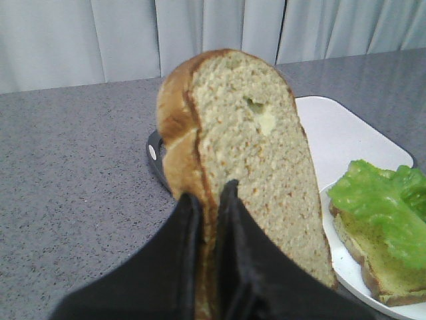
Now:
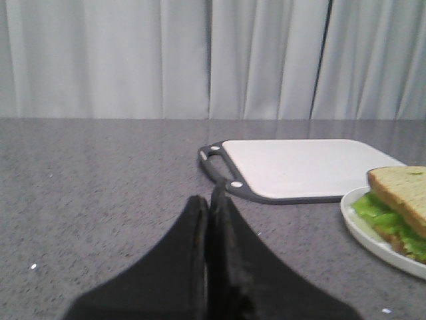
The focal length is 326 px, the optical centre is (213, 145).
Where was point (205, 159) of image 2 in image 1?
[154, 157]
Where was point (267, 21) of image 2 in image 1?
out of view
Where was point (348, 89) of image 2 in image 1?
[318, 24]
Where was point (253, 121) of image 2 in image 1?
hidden
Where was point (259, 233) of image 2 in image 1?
hidden
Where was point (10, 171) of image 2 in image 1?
out of view
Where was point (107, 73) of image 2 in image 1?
[24, 33]
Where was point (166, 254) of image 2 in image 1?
on the gripper
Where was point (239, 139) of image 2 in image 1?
hidden
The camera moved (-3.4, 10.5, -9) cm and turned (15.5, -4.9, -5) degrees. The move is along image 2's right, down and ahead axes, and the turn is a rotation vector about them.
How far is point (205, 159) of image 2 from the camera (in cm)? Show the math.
Same point in image 1: (154, 157)
Lens distortion: small
Corrected for the turn = (154, 157) rotated by (-15.5, 4.9, 5) degrees = (176, 243)
Parallax in y = 243 - 159 = 84 px
Pixels from centre = 243 - 145 = 98 px
Depth = (focal length * move down - pixels from centre * move ahead) / parallax = (326 * 10.5 - 98 * (-9)) / 84 = (3423 - (-882)) / 84 = 4305 / 84 = 51.2 cm
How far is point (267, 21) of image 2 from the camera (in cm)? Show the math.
Same point in image 1: out of view, so can't triangulate
Depth ~ 77.0 cm
